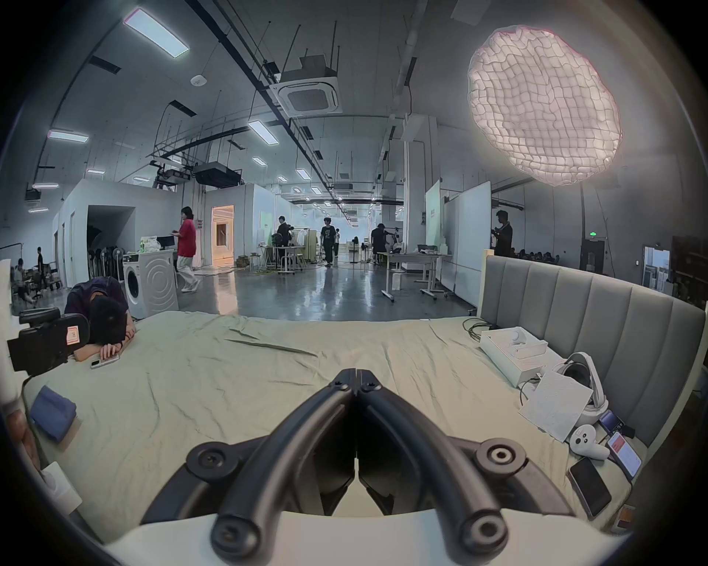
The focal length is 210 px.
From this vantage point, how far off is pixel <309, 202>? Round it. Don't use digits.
six hundred ninety-eight centimetres

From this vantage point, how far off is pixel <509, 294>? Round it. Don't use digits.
eighty centimetres

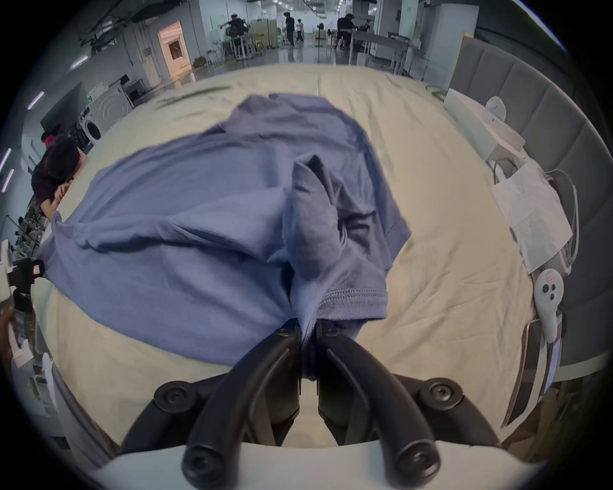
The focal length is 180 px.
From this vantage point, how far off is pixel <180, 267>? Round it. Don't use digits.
thirteen centimetres

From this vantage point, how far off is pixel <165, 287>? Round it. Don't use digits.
thirteen centimetres

